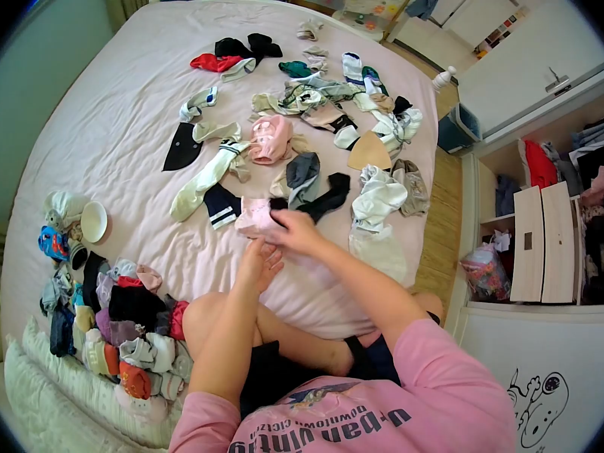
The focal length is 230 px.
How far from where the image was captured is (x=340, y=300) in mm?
551

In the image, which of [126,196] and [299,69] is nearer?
[126,196]

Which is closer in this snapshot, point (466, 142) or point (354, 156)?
point (354, 156)

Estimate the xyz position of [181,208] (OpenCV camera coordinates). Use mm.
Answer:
(-278, -44, 486)

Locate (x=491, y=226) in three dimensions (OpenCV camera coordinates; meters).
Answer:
(1.136, -0.013, 1.048)

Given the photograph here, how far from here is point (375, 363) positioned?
0.462 m

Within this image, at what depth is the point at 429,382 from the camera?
187mm

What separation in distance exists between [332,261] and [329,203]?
0.195 m

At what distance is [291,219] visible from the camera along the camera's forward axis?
0.465 m

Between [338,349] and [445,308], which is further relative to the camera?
[445,308]

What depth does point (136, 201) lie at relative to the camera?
0.477 metres

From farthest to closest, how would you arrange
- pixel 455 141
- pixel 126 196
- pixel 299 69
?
pixel 455 141 → pixel 299 69 → pixel 126 196

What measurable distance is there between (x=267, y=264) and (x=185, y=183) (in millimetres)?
282

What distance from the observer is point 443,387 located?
0.546ft

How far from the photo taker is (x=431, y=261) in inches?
40.46

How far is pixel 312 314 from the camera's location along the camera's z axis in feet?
1.733

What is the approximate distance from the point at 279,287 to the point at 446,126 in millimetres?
1306

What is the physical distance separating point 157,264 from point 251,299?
0.287 metres

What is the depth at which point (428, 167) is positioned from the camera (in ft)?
2.217

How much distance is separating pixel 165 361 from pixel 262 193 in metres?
0.457

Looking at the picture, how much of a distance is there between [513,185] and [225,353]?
1.835 metres

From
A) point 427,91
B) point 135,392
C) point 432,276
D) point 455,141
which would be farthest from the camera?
point 455,141

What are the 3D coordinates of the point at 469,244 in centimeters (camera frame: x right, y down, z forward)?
(92.3, 9.4, 103.3)
